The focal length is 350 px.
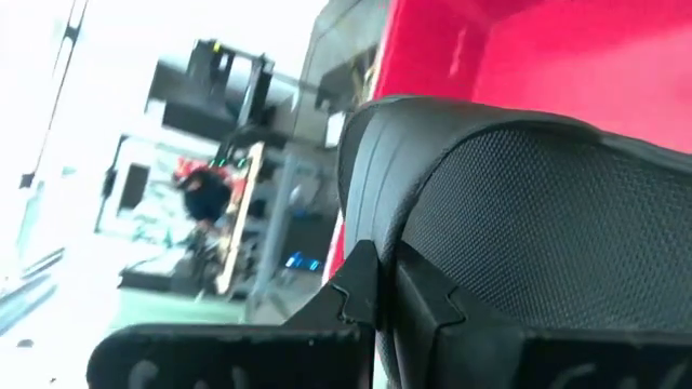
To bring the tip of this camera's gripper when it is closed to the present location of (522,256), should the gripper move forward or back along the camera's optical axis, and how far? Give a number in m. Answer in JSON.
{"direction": "forward", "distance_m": 0.021}

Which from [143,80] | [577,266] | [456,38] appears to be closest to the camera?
[577,266]

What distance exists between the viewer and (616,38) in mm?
458

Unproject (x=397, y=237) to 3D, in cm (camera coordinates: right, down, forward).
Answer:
(1.3, 1.0, 9.4)

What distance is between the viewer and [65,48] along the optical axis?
3035 millimetres

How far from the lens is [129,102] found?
10.806 ft

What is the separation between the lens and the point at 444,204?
141 millimetres

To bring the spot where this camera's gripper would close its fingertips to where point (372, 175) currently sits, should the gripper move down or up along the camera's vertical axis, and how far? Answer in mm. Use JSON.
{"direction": "up", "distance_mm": 27}

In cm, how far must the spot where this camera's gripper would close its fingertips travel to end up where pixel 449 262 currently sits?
4.3

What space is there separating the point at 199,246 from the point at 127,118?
55.05 inches

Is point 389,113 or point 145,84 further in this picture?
point 145,84

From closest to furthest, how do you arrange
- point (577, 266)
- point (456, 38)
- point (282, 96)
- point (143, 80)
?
point (577, 266)
point (456, 38)
point (143, 80)
point (282, 96)

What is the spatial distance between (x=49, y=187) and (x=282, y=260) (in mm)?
2301

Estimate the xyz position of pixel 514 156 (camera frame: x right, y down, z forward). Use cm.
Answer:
(6.0, -1.5, 12.8)

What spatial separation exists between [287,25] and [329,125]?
1.337 meters

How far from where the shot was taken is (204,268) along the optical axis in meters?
3.461

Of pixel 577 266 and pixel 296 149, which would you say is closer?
pixel 577 266

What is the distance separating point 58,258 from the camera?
321.4cm

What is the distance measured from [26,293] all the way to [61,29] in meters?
2.354

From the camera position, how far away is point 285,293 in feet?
9.706

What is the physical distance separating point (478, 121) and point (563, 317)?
0.266ft

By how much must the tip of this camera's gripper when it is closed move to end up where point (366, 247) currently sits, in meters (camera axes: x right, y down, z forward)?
(-0.005, -0.005, -0.011)

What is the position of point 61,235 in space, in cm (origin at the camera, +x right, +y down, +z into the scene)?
(-264.9, 34.1, 318.9)

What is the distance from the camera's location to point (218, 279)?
2867mm

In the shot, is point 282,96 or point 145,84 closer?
point 145,84

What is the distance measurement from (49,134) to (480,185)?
4037mm

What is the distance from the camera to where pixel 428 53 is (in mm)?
577
